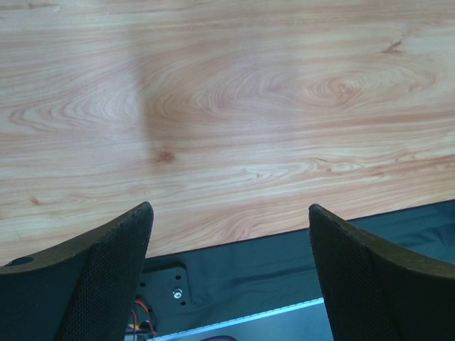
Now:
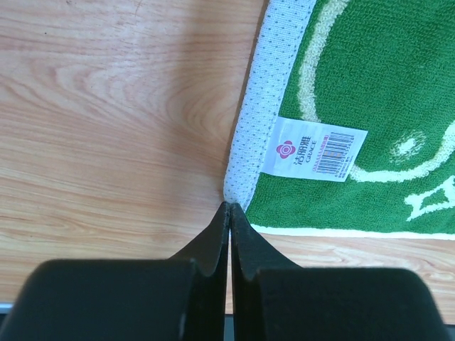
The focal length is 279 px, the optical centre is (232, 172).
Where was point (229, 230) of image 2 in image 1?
on the gripper
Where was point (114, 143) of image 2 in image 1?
[87, 138]
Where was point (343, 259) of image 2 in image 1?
[257, 174]
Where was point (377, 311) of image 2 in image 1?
on the gripper
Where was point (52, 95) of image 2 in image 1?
[52, 123]
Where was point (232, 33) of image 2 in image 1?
[118, 66]
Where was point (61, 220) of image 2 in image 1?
[75, 196]
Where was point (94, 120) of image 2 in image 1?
[74, 129]
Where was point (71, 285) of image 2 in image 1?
on the gripper
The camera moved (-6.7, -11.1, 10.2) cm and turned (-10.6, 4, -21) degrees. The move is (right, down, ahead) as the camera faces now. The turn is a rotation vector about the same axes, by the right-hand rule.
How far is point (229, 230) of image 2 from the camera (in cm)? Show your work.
In image 1: it moves with the camera, so can't triangulate
Depth ≈ 11.0 cm
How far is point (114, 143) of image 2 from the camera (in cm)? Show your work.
In image 1: (87, 138)
Lens distortion: small
With the camera's turn undone = (87, 138) rotated by (10.6, -4, 21) degrees = (86, 23)
Disparity in y = 23 − 143 = -120 px
Pixels from centre = 23 − 172 = -149 px
Depth = (focal length × move down − pixels from centre × move ahead) ÷ disparity = (279 × (-11.1) − (-149) × 10.2) ÷ (-120) = (-3096.9 − (-1519.8)) ÷ (-120) = -1577.1 ÷ (-120) = 13.1 cm
